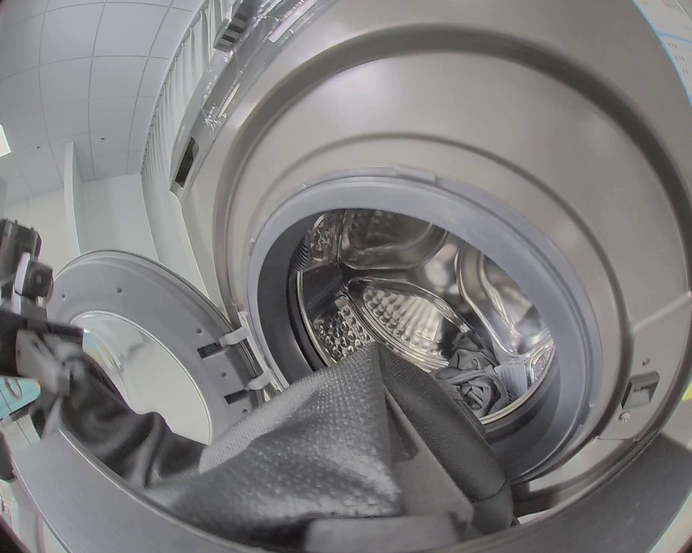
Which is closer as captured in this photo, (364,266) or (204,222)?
(204,222)

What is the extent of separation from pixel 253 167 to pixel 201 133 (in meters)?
0.100

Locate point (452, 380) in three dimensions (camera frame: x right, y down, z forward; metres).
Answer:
(0.189, 0.190, 0.346)

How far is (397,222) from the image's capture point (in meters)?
0.418

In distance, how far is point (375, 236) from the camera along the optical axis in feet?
1.518

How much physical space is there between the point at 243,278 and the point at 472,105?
25.8 cm

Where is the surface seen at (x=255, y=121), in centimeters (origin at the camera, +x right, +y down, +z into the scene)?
(-7.1, -11.9, 13.7)

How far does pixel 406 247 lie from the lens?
0.417 m

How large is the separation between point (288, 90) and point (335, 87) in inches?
1.43

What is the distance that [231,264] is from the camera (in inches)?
10.14

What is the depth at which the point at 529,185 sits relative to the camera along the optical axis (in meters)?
0.069

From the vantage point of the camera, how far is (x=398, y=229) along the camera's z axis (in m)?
0.422

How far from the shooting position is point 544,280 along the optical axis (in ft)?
0.236

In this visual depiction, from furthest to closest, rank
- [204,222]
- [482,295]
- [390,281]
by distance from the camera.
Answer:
[390,281] → [482,295] → [204,222]

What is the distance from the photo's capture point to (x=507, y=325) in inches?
13.67

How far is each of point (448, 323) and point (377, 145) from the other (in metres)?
0.464

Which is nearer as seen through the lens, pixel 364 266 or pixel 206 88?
pixel 206 88

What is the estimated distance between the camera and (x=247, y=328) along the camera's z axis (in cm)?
28.3

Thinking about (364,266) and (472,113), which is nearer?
(472,113)

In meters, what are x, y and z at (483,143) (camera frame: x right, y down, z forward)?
(0.059, -0.057, 0.073)

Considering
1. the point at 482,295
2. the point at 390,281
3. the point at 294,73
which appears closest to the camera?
the point at 294,73

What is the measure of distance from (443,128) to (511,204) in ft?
0.152

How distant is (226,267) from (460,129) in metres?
0.288
